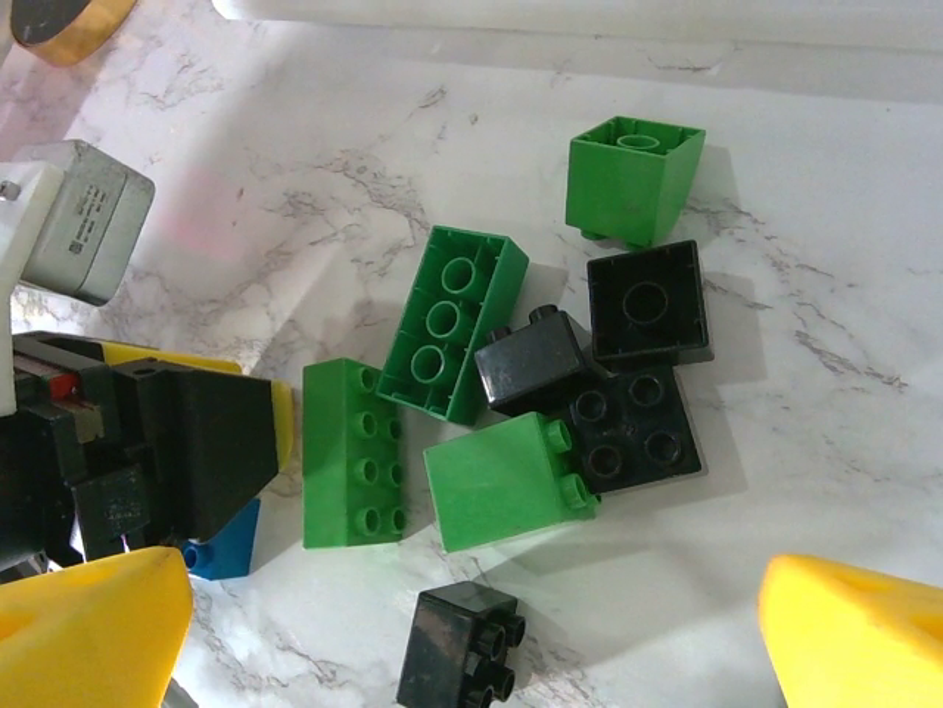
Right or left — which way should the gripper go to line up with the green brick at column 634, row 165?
Right.
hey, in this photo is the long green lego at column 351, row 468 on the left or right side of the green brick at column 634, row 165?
Left.
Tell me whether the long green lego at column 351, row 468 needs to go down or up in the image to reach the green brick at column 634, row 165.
Up.
